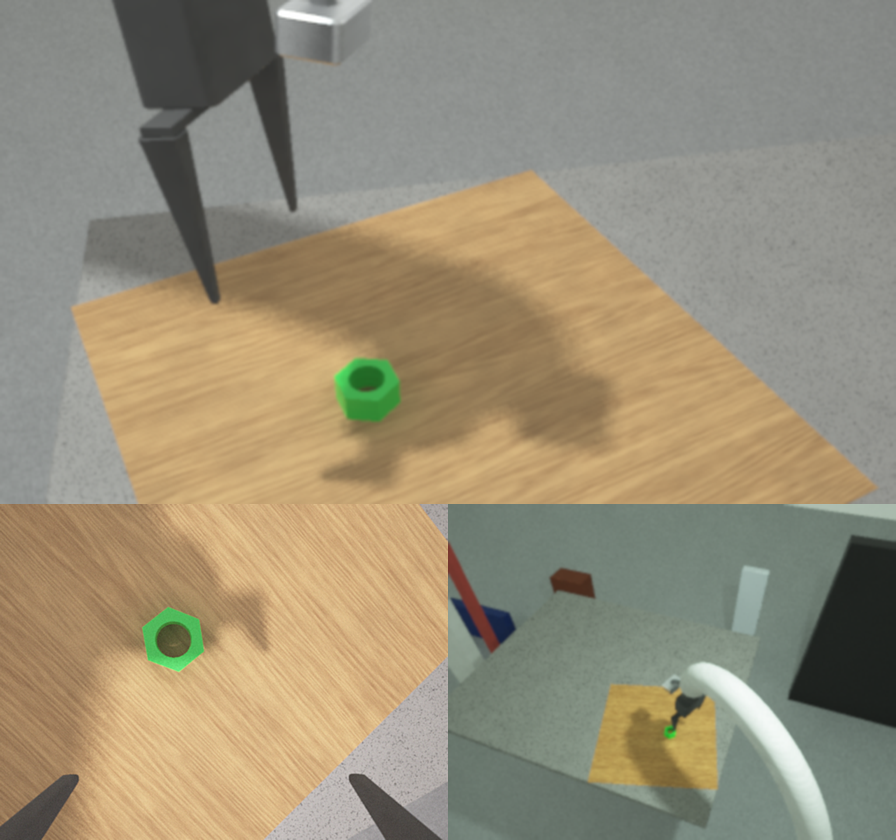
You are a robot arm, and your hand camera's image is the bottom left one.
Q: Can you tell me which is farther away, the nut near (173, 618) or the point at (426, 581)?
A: Of the nut near (173, 618) and the point at (426, 581), the one with the larger depth is the point at (426, 581).
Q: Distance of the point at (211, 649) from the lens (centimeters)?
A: The point at (211, 649) sits 25.9 centimeters from the camera.
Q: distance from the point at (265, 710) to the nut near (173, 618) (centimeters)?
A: distance from the point at (265, 710) to the nut near (173, 618) is roughly 9.9 centimeters
